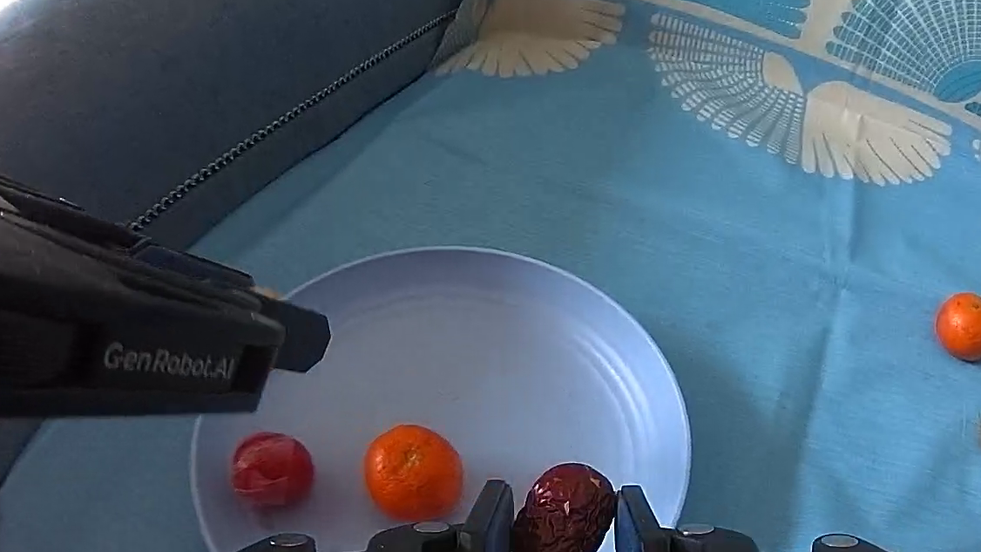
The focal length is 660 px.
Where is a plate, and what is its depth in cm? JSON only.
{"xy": [495, 350], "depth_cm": 29.3}
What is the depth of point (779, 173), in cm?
41.7
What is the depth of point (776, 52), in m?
0.500
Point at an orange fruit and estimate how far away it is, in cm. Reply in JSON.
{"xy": [413, 472], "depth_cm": 23.0}
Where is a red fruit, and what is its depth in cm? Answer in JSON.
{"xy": [273, 468], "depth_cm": 22.7}
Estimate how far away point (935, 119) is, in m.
0.472
